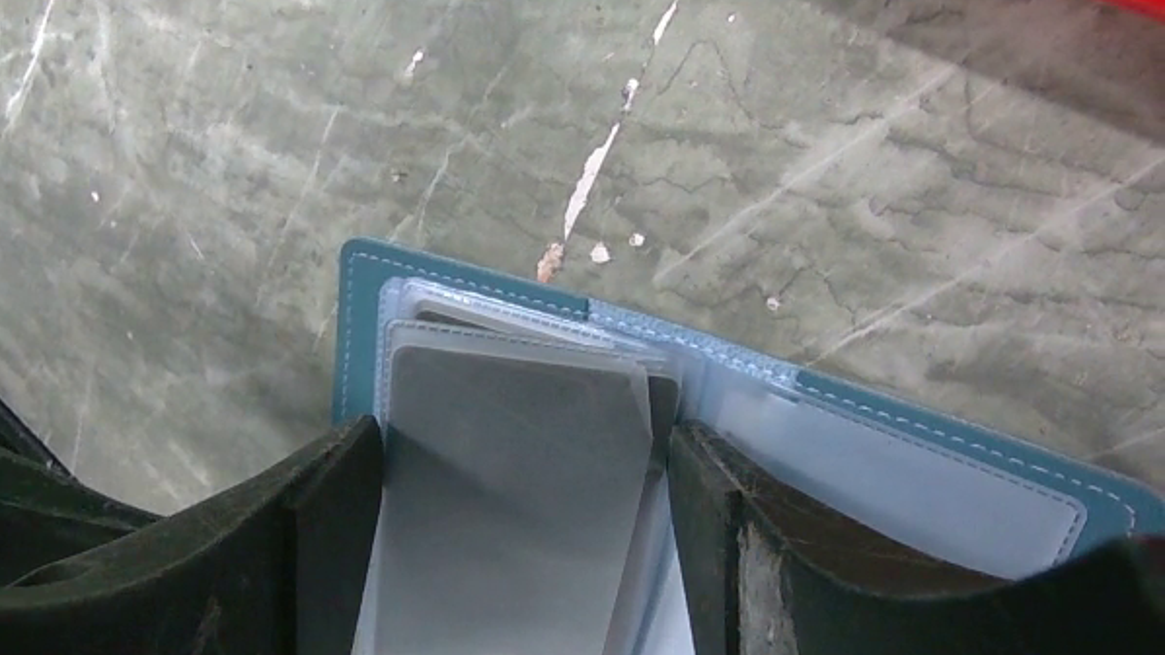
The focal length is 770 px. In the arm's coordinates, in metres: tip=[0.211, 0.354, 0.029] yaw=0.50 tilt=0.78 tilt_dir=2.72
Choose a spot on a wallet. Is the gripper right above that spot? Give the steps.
Wallet: pixel (526, 607)
Spot straight below the gripper: (540, 426)
Offset right in the picture ≈ -0.001 m
Offset up in the picture ≈ -0.039 m
Picture right, in the arm's axes = (cos(yaw), sin(yaw)) = (cos(0.50), sin(0.50)) = (0.878, 0.479)
Picture up, in the arm's axes = (-sin(yaw), cos(yaw)) = (-0.479, 0.878)
Move = offset right · picture right + offset up · picture up = -0.001 · (0.878, 0.479) + (-0.039) · (-0.479, 0.878) = (0.018, -0.035) m
Target = tip + move = (0.211, 0.354) + (0.018, -0.035) = (0.229, 0.319) m
Length of the move = √(0.018² + (-0.035)²) = 0.039 m
Lined up (within 0.02 m)? 0.039 ≥ 0.02, so no
